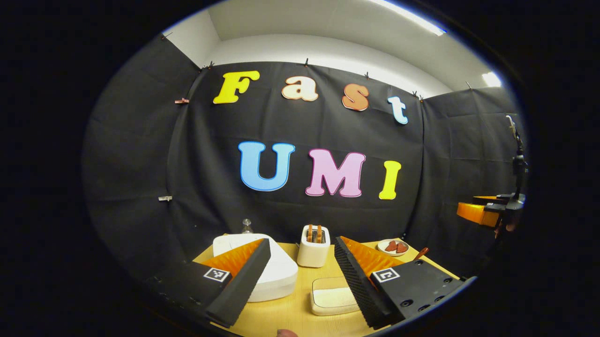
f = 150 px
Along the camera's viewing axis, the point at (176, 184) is 73.4 centimetres out.
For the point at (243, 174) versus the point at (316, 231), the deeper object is the point at (243, 174).
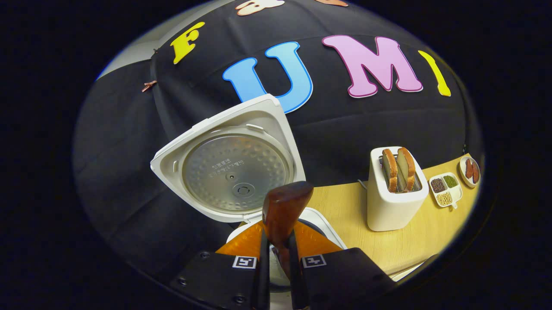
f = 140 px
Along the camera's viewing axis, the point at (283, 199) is 8.2 centimetres out.
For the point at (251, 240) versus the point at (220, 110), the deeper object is the point at (220, 110).
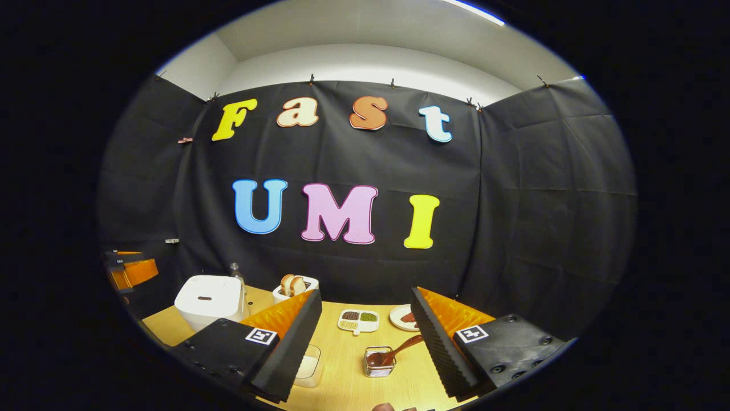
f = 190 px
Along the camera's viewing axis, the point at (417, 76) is 101.0 centimetres out.
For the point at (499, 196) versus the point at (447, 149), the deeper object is the point at (447, 149).
